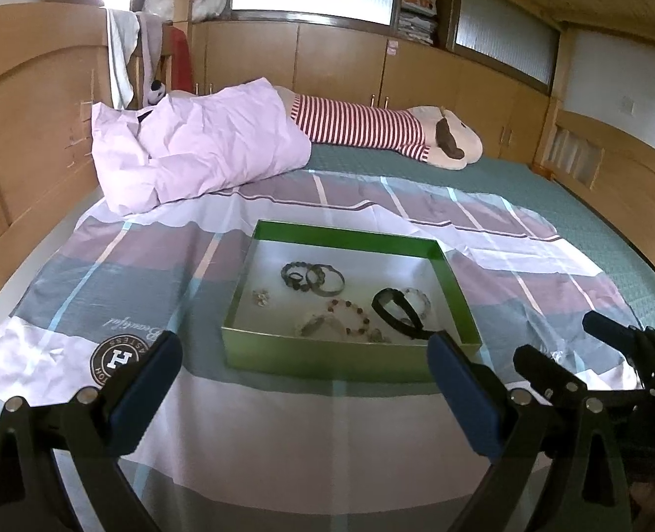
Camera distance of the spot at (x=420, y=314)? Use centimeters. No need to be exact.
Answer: The camera is 42 cm from the spot at (x=420, y=314).
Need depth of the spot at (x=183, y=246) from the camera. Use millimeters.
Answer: Close to 453 mm.
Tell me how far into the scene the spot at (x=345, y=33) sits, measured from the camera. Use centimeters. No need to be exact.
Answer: About 98 cm from the camera.
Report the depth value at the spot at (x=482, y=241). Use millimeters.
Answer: 621 mm, roughly.
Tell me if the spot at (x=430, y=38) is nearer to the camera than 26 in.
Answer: No.
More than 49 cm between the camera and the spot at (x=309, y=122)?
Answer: Yes.
